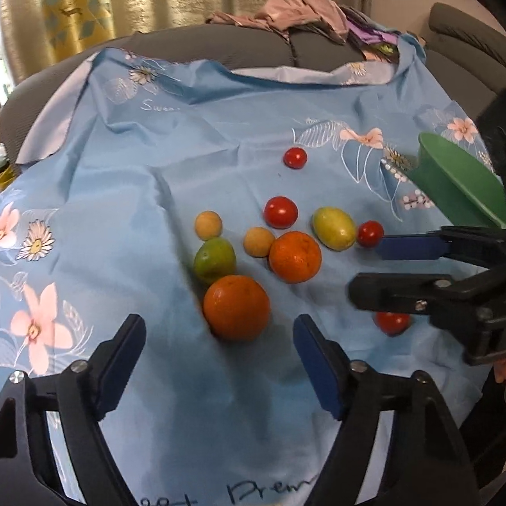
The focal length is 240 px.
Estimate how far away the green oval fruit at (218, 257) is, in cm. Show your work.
True span ~ 3.4 cm
Endpoints: (194, 269), (233, 250)
Apparent span = sqrt((233 - 194)**2 + (269 - 250)**2) = 43 px
Depth = focal length * true span / apparent span = 240 * 3.4 / 43 = 19.0 cm
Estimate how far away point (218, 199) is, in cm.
25.3
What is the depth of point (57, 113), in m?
0.342
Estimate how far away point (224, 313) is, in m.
0.143
